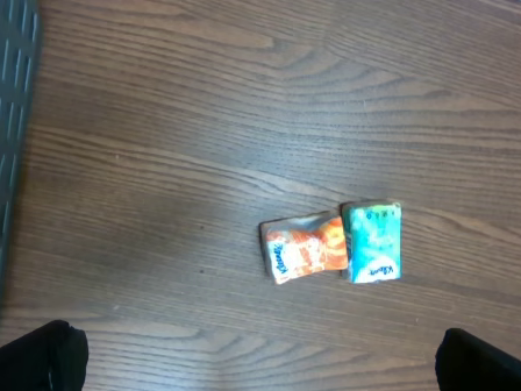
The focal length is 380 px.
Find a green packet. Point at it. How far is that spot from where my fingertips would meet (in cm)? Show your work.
Where the fingertips would meet: at (254, 344), depth ≈ 9.5 cm
Green packet: at (370, 217), depth ≈ 35.0 cm
Forward = object depth - fingertip depth = 35.0 - 9.5 = 25.5 cm
Right of the fingertips ≈ 10.5 cm
Down from the fingertips ≈ -2.8 cm
Straight-line distance = √(forward² + right² + down²) = √(25.5² + 10.5² + (-2.8)²) = 27.7 cm
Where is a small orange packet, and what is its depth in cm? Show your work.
Location: (304, 240)
Opposite edges: (264, 255), (344, 239)
Span in pixels = √((344 - 264)² + (255 - 239)²) = 82 px
Physical span ≈ 7.5 cm
Depth = focal length × physical span / span in pixels = 380 × 7.5 / 82 = 34.8 cm
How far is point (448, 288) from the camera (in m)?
0.404
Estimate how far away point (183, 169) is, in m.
0.348
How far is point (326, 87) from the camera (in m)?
0.358
